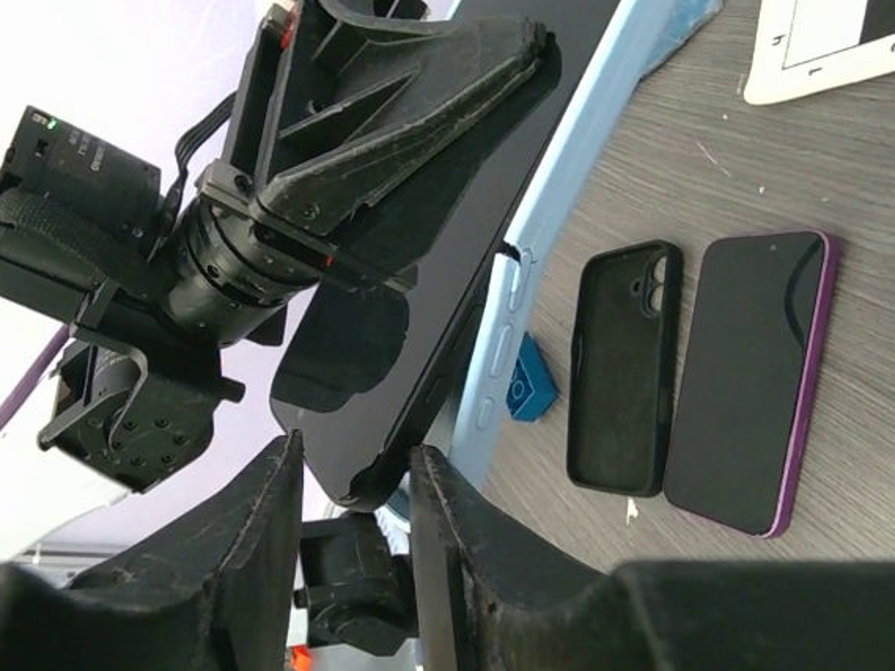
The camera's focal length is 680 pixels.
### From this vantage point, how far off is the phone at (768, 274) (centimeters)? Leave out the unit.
32.9

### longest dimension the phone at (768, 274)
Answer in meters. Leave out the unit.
0.144

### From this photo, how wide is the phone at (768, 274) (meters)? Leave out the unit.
0.068

